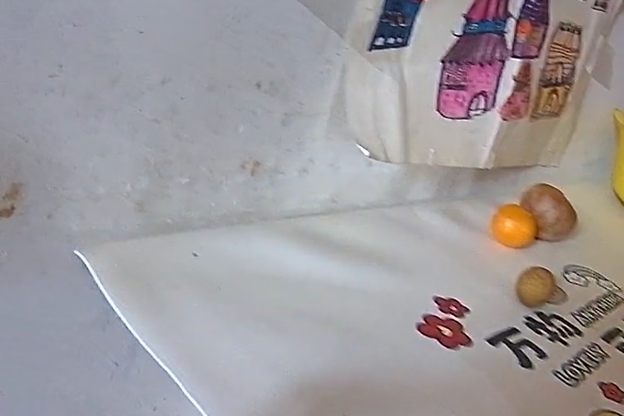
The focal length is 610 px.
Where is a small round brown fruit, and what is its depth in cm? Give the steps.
Location: (549, 207)
Edge pixels: (535, 184), (564, 238)
Apparent span = sqrt((564 - 535)**2 + (238 - 184)**2) = 61 px
Real span ~ 5.1 cm
Distance = focal length * real span / apparent span = 610 * 5.1 / 61 = 51.0 cm
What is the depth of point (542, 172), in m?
0.62
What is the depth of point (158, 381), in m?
0.41
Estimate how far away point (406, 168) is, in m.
0.46
